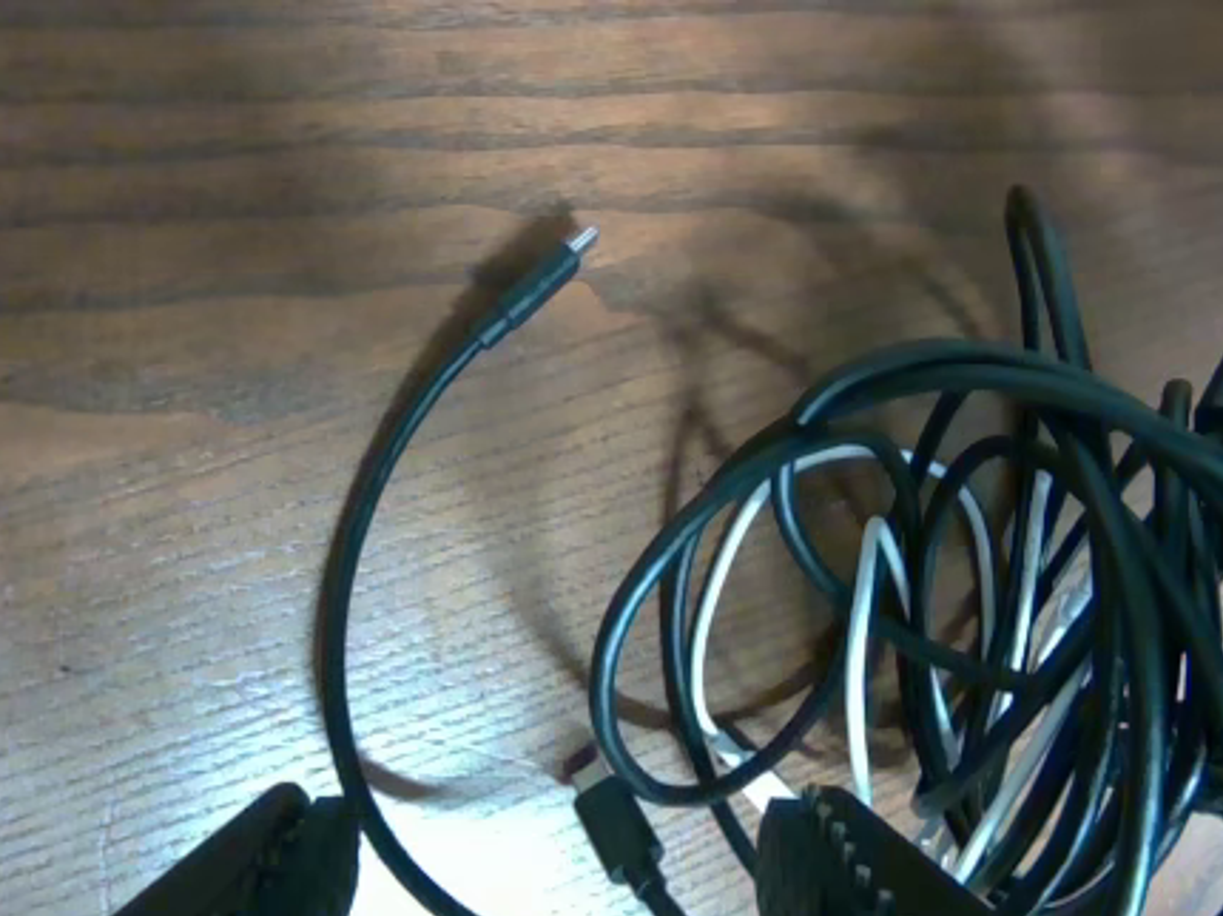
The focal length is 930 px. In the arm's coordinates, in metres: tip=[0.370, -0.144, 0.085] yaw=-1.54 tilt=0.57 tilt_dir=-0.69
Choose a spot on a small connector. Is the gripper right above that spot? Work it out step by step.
Small connector: at (615, 820)
Spot straight below the gripper: (369, 666)
Gap right in the picture ≈ 0.052 m
Gap up in the picture ≈ -0.036 m
Picture right, in the arm's axes = (cos(yaw), sin(yaw)) = (cos(-1.54), sin(-1.54)) = (0.031, -1.000)
Picture up, in the arm's axes = (-sin(yaw), cos(yaw)) = (1.000, 0.031)
Move = gap right × picture right + gap up × picture up = 0.052 × (0.031, -1.000) + (-0.036) × (1.000, 0.031) = (-0.034, -0.053) m
Target = tip + move = (0.370, -0.144) + (-0.034, -0.053) = (0.336, -0.197) m
Length of the move = √((-0.034)² + (-0.053)²) = 0.063 m
Lined up (within 0.02 m)? 0.063 ≥ 0.02, so no
